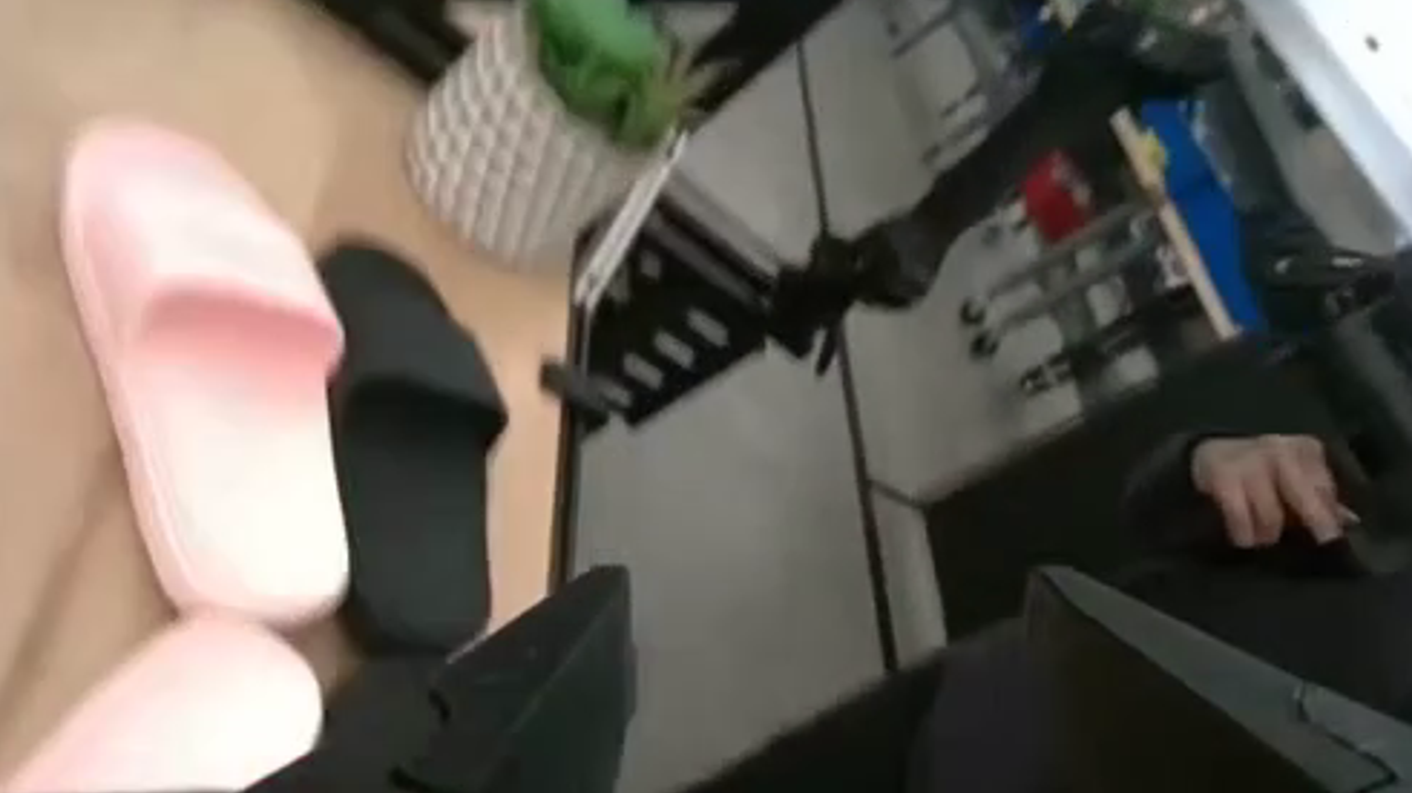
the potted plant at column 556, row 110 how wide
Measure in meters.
0.121 m
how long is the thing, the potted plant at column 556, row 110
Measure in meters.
0.180 m
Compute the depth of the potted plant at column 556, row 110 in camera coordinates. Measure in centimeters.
54.5 cm
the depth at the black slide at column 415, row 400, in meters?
0.484 m
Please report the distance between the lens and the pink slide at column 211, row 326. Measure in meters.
0.404 m
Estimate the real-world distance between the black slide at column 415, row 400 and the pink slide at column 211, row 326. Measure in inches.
4.1 in
